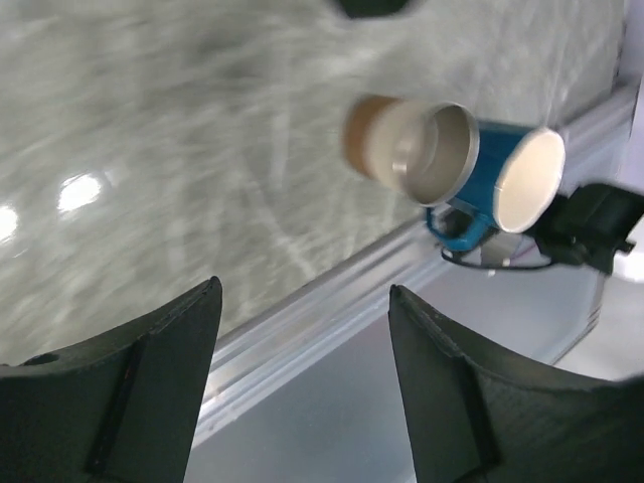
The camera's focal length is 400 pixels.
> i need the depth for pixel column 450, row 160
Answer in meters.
That's 0.30m.
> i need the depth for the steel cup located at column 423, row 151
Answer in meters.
That's 0.31m.
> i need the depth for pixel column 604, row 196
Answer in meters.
That's 0.38m.
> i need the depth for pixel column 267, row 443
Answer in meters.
That's 0.44m.
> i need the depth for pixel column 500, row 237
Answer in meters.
That's 0.52m.
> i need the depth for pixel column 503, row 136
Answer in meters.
That's 0.30m.
